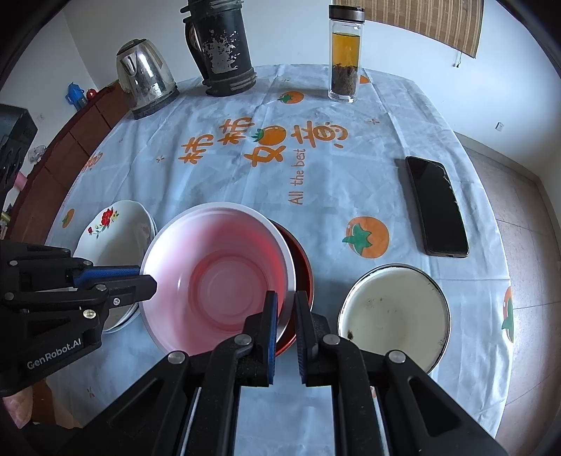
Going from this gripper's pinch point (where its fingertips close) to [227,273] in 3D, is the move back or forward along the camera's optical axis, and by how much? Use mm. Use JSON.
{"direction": "forward", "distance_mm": 55}

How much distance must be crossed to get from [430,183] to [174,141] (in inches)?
18.12

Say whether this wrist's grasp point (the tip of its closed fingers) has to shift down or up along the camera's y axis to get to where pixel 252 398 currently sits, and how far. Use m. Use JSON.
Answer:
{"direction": "down", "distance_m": 0.118}

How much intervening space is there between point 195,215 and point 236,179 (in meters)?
0.149

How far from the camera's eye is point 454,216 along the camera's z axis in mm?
228

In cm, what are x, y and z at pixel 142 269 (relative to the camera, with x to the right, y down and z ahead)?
(-10.7, 2.1, 13.8)

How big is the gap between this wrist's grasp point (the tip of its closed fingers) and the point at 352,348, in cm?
6.2

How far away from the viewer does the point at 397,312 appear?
194 mm

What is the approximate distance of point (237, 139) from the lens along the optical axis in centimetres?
33.0

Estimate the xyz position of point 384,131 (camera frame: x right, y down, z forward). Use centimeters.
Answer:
(18.2, -19.8, 32.0)

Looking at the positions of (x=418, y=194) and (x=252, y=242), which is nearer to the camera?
(x=252, y=242)

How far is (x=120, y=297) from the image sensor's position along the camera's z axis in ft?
0.337

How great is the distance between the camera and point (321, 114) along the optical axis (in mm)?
350

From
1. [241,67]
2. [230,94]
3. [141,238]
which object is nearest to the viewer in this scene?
[141,238]

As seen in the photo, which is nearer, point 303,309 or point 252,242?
point 303,309

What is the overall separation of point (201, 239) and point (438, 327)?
22.4 cm

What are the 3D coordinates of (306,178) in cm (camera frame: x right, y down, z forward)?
(3.1, -8.5, 28.0)

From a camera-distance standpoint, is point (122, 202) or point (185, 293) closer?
point (185, 293)

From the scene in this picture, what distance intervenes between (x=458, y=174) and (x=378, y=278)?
0.282 meters

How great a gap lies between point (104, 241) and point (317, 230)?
1.002ft

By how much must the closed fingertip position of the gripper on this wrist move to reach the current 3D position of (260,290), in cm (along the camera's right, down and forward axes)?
(-2.0, 0.5, 4.8)

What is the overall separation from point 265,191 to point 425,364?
0.871 feet

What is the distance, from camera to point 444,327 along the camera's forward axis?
140 mm

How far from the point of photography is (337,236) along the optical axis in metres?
0.238

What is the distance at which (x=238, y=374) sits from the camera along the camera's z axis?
0.066 m

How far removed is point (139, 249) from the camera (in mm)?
228

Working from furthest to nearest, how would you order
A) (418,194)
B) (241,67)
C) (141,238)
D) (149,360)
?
1. (241,67)
2. (418,194)
3. (141,238)
4. (149,360)
